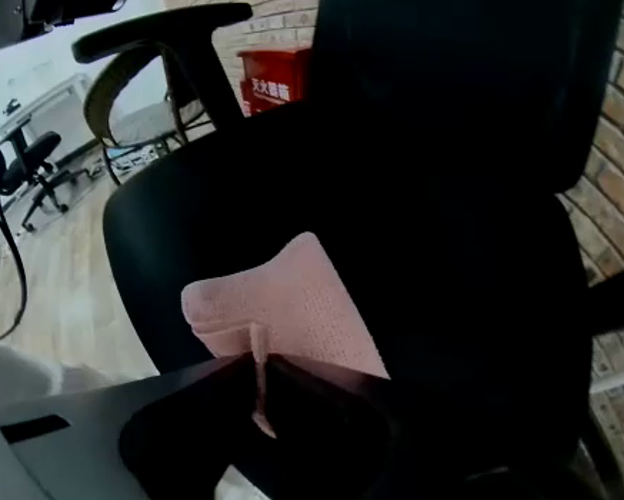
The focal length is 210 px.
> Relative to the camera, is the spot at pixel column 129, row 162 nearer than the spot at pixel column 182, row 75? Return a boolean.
False
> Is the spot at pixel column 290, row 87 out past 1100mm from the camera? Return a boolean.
False
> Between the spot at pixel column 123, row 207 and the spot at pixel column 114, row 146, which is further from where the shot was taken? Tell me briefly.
Farther: the spot at pixel column 114, row 146
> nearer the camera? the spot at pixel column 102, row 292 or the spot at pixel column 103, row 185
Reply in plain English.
The spot at pixel column 102, row 292, by the look of it.
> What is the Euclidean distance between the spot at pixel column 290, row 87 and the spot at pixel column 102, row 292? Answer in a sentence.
They're about 971mm apart.
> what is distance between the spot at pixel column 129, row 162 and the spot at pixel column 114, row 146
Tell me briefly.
Just about 985mm.
